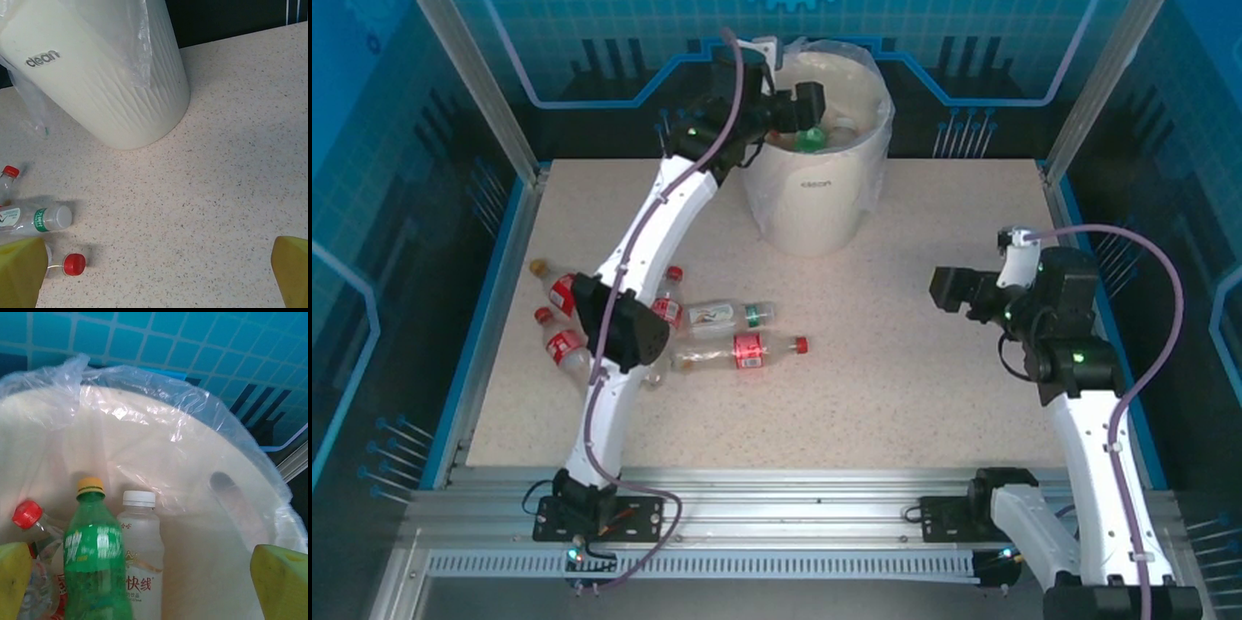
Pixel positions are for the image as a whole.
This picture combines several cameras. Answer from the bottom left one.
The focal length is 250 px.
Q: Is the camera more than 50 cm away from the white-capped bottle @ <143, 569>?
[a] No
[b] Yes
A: [a] No
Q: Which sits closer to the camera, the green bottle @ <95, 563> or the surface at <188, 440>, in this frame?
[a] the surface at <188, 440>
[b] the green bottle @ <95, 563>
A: [b] the green bottle @ <95, 563>
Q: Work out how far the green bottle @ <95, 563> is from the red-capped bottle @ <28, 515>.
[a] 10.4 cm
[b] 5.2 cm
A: [a] 10.4 cm
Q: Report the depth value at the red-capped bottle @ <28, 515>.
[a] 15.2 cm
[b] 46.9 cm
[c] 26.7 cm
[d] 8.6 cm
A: [c] 26.7 cm
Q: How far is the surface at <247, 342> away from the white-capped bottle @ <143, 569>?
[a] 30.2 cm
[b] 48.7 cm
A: [a] 30.2 cm
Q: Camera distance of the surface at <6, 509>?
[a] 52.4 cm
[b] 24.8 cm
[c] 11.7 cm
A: [b] 24.8 cm
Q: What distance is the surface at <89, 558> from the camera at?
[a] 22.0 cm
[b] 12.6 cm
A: [a] 22.0 cm
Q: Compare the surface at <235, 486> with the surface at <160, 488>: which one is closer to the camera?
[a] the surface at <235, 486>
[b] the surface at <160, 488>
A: [a] the surface at <235, 486>
